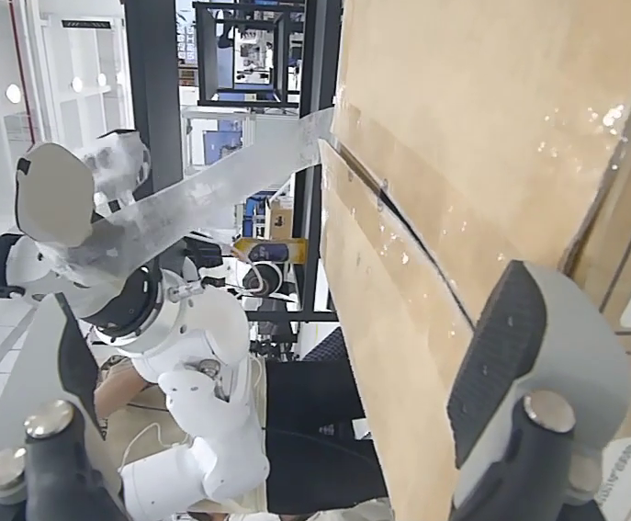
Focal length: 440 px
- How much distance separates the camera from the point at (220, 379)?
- The point at (220, 379) sits about 42.2 cm away.
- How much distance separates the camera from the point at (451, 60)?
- The point at (451, 60) sits about 15.3 cm away.
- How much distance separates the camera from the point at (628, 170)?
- The point at (628, 170) sits about 8.6 cm away.
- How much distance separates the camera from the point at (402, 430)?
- The point at (402, 430) sits about 20.3 cm away.
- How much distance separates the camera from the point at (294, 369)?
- The point at (294, 369) sits about 107.2 cm away.
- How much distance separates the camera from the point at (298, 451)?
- The point at (298, 451) sits about 98.1 cm away.
